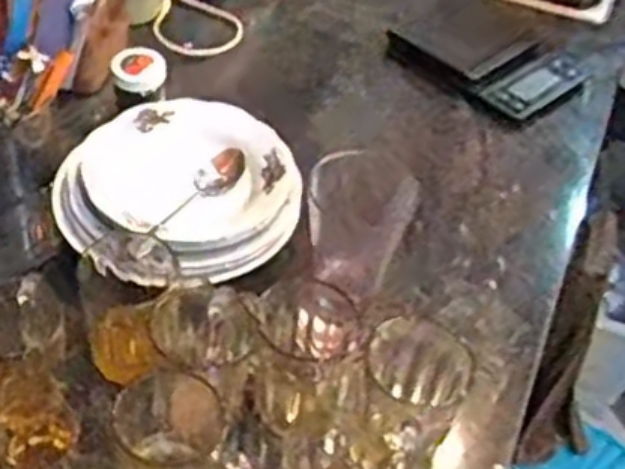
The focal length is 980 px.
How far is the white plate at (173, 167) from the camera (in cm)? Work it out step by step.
Edges: (79, 167), (296, 169)
True size ≈ 19.9 cm
Size in pixels = √((296 − 79)² + (169 − 167)²) = 217 px
Distance = focal length × true size ÷ size in pixels = 980 × 19.9 ÷ 217 = 89.9 cm
